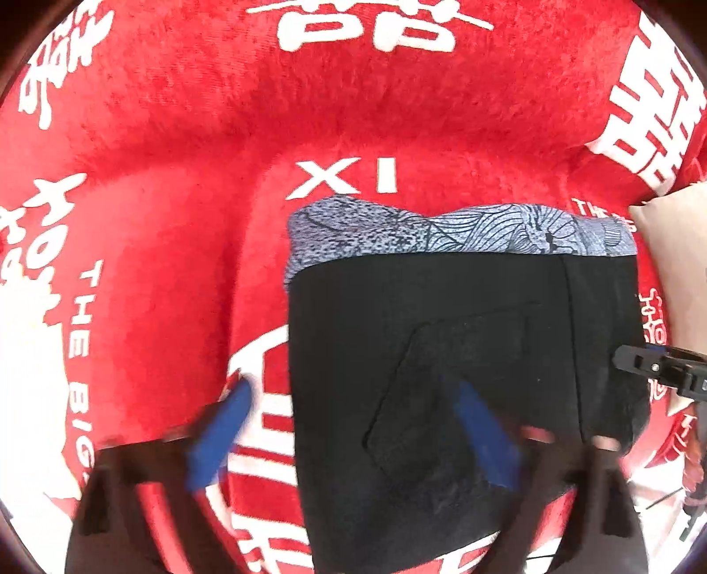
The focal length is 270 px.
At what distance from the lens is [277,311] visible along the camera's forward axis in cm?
21.0

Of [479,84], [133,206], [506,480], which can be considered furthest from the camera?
[133,206]

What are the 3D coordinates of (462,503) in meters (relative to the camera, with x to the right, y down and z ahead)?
(0.052, 0.097, 0.097)

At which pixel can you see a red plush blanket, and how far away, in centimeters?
[199, 133], 20.1 centimeters

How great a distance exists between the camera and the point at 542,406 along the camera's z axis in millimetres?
120

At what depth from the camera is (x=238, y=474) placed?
0.172 meters

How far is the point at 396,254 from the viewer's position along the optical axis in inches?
4.54

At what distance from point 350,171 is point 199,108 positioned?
0.165 m

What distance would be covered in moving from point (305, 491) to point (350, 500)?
20mm

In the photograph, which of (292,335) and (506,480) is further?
(292,335)

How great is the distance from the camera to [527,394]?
121 mm

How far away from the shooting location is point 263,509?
6.37 inches

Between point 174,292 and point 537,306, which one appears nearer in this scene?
point 537,306

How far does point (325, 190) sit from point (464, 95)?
163mm

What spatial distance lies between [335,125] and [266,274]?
161 millimetres

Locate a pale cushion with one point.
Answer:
(676, 265)

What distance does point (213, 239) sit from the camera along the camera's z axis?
8.97 inches

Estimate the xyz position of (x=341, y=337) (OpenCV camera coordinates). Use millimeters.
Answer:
(-6, 15, 110)

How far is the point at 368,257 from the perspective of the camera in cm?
11.4
